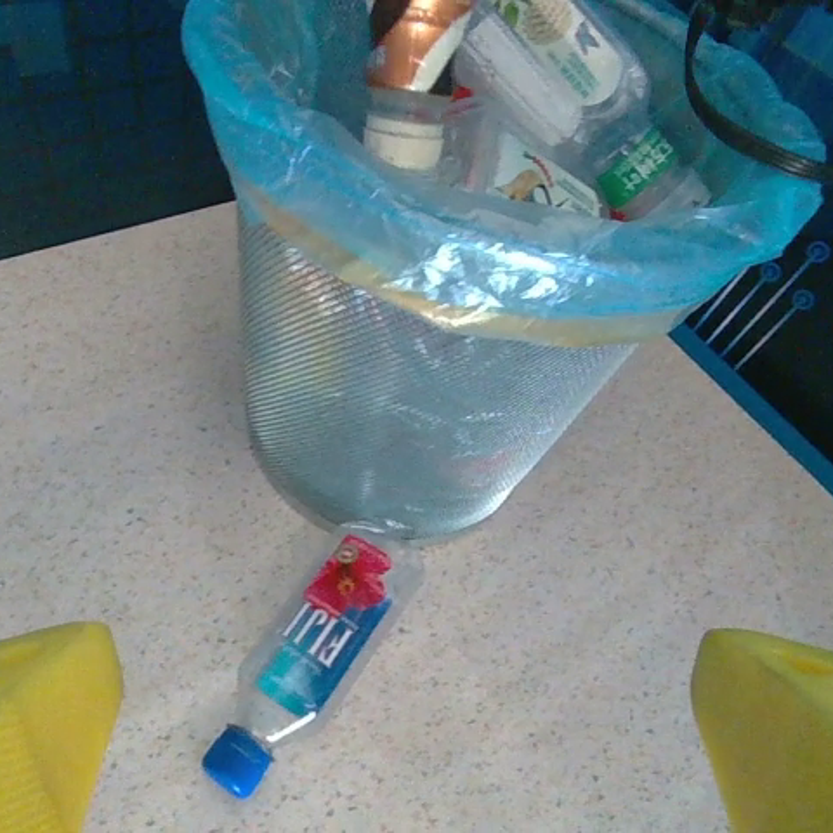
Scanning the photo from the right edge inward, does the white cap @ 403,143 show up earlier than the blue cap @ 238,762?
yes
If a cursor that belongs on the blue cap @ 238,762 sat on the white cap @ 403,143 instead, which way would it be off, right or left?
right
